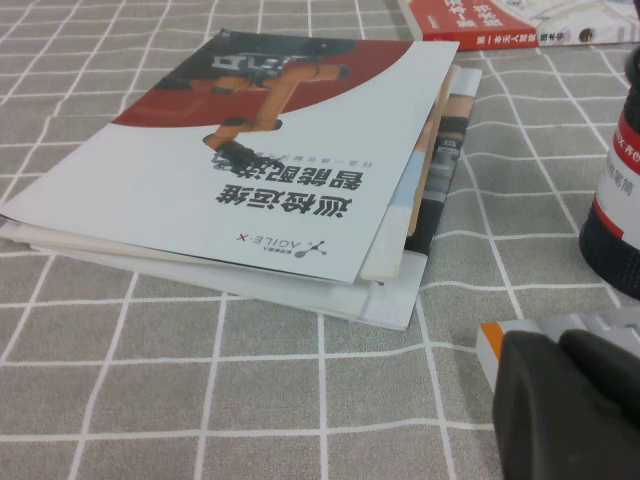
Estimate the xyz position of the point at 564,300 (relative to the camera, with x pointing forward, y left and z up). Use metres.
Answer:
(0.297, -0.122, -0.026)

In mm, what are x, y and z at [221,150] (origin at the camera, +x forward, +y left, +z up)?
(387, 59, 62)

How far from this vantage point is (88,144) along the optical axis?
0.406 metres

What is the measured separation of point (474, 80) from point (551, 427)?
442 mm

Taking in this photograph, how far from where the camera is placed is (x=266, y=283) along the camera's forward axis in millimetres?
305

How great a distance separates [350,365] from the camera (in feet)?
0.887

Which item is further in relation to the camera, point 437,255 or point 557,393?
point 437,255

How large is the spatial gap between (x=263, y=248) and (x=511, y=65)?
0.301m

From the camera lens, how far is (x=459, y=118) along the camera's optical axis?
42.6cm

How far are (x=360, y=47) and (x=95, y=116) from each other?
0.214m

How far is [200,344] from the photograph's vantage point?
284mm

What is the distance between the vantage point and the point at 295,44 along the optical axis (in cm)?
51.3

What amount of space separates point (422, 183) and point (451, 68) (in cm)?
15.6

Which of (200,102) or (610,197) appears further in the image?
(200,102)

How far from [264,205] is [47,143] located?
0.190 metres

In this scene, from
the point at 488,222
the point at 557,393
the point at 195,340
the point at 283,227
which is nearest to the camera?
the point at 557,393

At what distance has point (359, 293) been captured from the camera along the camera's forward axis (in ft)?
0.969

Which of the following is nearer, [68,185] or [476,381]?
[476,381]

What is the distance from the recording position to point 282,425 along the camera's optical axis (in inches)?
9.83

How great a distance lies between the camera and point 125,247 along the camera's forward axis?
0.321 m

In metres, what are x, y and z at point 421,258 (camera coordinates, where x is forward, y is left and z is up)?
(0.316, -0.056, -0.005)

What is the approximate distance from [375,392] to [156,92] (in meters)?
0.307

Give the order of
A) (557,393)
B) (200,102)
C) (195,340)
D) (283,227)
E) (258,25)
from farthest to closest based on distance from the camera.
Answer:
(258,25) → (200,102) → (283,227) → (195,340) → (557,393)
